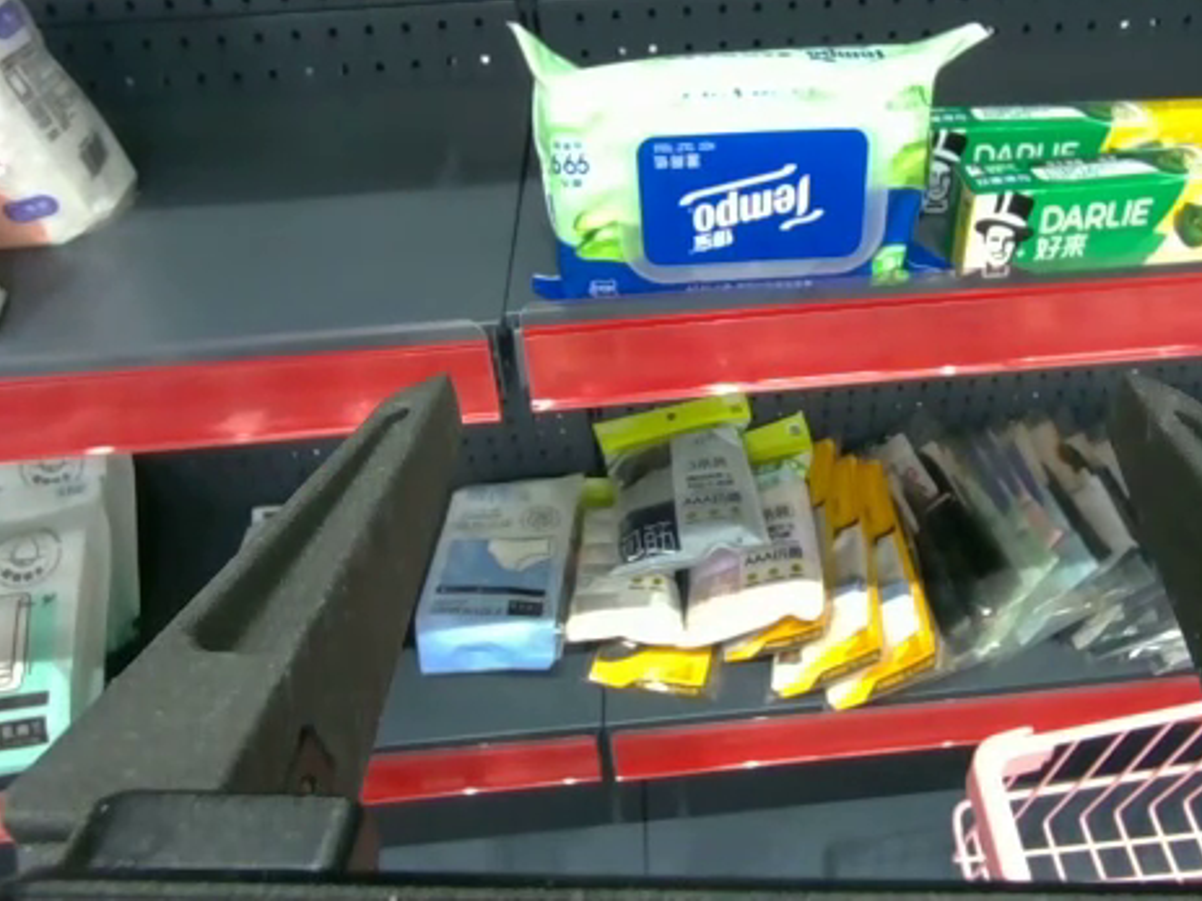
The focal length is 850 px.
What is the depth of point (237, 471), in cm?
85.6
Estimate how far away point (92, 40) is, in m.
0.565
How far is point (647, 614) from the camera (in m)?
0.769
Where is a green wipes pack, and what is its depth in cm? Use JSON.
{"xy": [735, 162], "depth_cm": 36.7}
